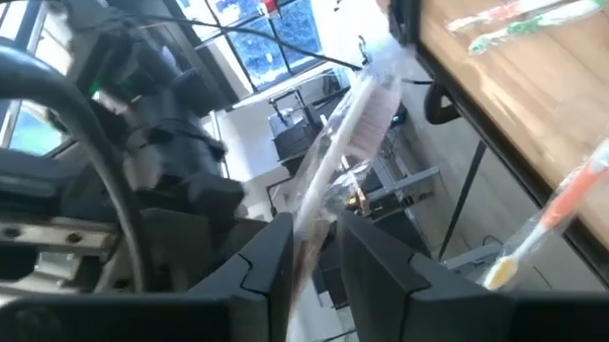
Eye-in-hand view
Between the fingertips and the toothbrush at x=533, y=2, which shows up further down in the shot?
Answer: In the shot, the fingertips appear further down.
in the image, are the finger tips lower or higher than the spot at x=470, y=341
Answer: The finger tips are higher in the image.
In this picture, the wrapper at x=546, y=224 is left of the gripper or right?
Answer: Pretty sure it's right.
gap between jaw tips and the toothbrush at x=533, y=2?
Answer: About 0.353 metres from the toothbrush at x=533, y=2.
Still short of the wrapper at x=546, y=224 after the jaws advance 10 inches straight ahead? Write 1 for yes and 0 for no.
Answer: 0
